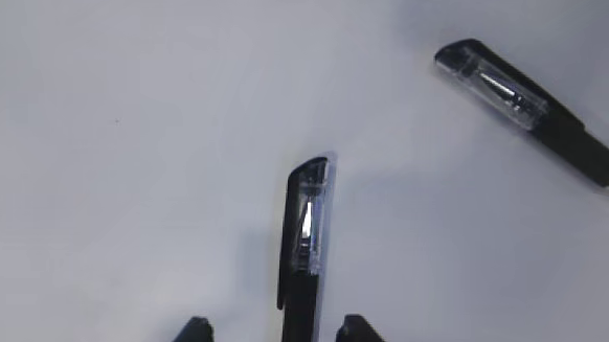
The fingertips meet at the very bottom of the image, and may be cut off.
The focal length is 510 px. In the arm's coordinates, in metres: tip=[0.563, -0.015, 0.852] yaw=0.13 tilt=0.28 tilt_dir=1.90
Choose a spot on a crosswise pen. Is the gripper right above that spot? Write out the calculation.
Crosswise pen: pixel (301, 275)
Where the gripper would land: (277, 278)
Offset right in the image ≈ 0.008 m
Offset up in the image ≈ 0.001 m
Image right, in the arm's axes = (cos(yaw), sin(yaw)) = (cos(0.13), sin(0.13)) = (0.992, 0.130)
Image up, in the arm's axes = (-sin(yaw), cos(yaw)) = (-0.130, 0.992)
Move = offset right × image right + offset up × image up = 0.008 × (0.992, 0.130) + 0.001 × (-0.130, 0.992) = (0.008, 0.002) m
Goal = tip + move = (0.563, -0.015) + (0.008, 0.002) = (0.571, -0.013) m
Length of the move = √(0.008² + 0.002²) = 0.008 m
Lined up (within 0.02 m)? 0.008 < 0.02, so yes
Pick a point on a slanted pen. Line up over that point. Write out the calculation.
Slanted pen: pixel (525, 98)
Where the gripper would land: (277, 278)
Offset right in the image ≈ 0.078 m
Offset up in the image ≈ 0.057 m
Image right, in the arm's axes = (cos(yaw), sin(yaw)) = (cos(0.13), sin(0.13)) = (0.992, 0.130)
Image up, in the arm's axes = (-sin(yaw), cos(yaw)) = (-0.130, 0.992)
Move = offset right × image right + offset up × image up = 0.078 × (0.992, 0.130) + 0.057 × (-0.130, 0.992) = (0.070, 0.067) m
Goal = tip + move = (0.563, -0.015) + (0.070, 0.067) = (0.633, 0.052) m
Length of the move = √(0.070² + 0.067²) = 0.097 m
Lined up already (within 0.02 m)? 0.097 ≥ 0.02, so no
